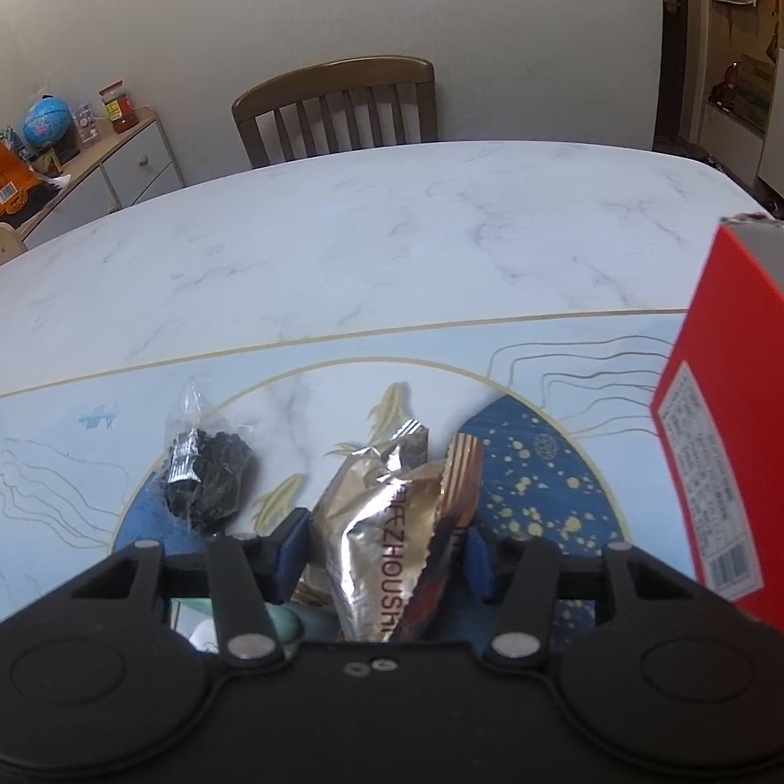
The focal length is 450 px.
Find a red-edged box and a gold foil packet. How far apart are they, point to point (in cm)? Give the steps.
Red-edged box: at (769, 382), depth ≈ 10.2 cm
Gold foil packet: at (387, 523), depth ≈ 11.3 cm
Gap across the image ≈ 12.6 cm
Depth gap = 11.3 − 10.2 = 1.1 cm
Total distance = √(gap across the image² + depth gap²) = √(12.6² + 1.1²) = 12.6 cm
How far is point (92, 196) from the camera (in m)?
0.67
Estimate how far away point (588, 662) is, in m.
0.05
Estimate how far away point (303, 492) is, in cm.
20.3
